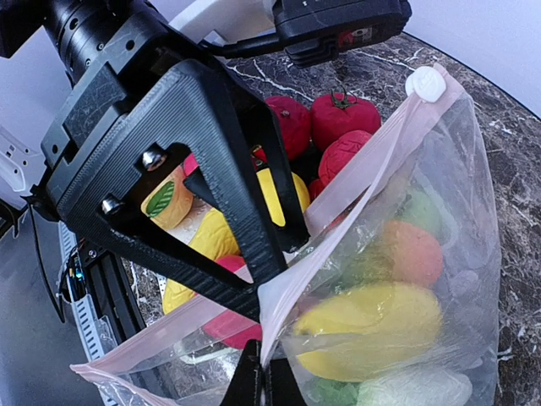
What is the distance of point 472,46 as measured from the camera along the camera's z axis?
15.70 inches

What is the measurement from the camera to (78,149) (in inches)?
3.27

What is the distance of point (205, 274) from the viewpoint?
88 mm

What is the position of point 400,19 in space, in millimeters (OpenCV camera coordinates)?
(54, -72, 89)

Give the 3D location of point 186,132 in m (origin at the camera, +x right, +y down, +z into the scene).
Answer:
(-0.019, -0.018, 0.069)

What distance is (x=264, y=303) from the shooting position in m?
0.09

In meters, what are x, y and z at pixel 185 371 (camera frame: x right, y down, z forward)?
(-0.094, 0.205, 0.304)

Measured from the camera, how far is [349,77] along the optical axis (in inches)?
18.51

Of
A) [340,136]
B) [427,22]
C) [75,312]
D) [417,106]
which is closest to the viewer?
[417,106]

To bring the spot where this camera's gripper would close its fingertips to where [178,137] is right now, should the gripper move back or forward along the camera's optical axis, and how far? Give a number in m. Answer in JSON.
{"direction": "back", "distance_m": 0.024}

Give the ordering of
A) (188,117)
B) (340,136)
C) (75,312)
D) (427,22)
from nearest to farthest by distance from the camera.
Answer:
(188,117) → (340,136) → (75,312) → (427,22)

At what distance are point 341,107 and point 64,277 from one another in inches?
20.23

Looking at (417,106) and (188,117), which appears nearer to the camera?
(188,117)

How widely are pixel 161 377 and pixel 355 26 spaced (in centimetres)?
39.5

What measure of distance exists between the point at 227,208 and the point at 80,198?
0.153ft

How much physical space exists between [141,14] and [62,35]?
7.1 cm

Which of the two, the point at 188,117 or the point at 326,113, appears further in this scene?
the point at 326,113

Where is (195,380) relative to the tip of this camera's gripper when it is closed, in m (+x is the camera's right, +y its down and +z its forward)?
(-0.081, 0.159, 0.203)

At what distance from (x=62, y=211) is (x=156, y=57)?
57 millimetres

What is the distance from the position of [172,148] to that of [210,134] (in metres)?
0.01

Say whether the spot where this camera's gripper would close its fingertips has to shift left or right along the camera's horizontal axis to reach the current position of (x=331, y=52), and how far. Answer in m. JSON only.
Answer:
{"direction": "right", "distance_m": 0.029}

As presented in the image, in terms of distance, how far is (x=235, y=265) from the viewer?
20.9 cm

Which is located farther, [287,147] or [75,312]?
[75,312]

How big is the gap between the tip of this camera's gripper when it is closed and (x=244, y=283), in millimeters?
26

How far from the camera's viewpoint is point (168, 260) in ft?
0.28

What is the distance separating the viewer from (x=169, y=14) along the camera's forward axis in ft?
1.57

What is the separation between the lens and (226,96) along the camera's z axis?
75 mm
